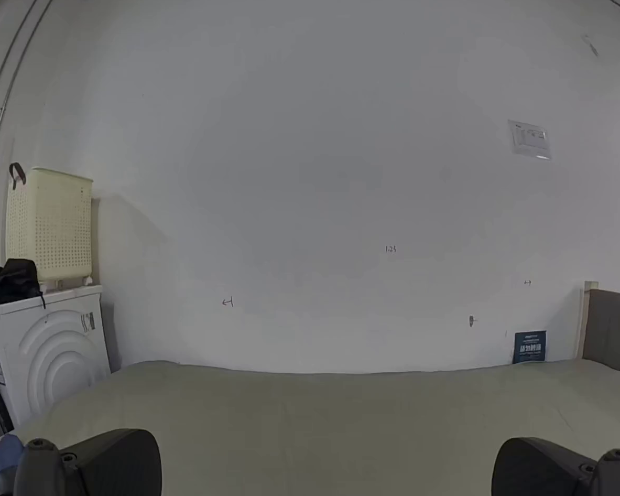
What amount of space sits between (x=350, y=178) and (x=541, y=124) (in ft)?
3.174

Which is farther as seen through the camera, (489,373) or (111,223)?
(111,223)

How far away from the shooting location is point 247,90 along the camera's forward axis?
1180 mm

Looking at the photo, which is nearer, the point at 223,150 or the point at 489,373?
the point at 489,373

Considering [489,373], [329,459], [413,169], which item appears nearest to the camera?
[329,459]

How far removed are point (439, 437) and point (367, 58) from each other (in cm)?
139.8

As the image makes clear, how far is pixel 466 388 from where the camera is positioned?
79.3 centimetres

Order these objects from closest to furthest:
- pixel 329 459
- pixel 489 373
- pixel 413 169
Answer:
1. pixel 329 459
2. pixel 489 373
3. pixel 413 169

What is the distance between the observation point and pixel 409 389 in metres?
0.847

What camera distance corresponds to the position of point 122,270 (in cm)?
122.3

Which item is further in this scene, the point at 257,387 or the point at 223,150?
the point at 223,150

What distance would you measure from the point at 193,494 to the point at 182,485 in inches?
1.44

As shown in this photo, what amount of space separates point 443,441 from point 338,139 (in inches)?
42.14

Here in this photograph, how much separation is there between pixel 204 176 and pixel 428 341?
1.131 meters

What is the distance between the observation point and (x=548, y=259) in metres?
1.019

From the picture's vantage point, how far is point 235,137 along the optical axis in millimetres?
1178

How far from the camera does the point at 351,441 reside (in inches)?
22.41

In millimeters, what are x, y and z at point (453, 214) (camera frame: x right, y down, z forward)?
(554, -147, 1078)

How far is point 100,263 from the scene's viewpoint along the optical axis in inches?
48.77

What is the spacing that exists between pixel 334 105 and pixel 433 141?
42.2cm

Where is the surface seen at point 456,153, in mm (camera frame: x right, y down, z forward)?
(579, -401, 1086)

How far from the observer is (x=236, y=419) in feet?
2.241

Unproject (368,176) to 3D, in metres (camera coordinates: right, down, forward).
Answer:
(0.220, -0.279, 1.116)
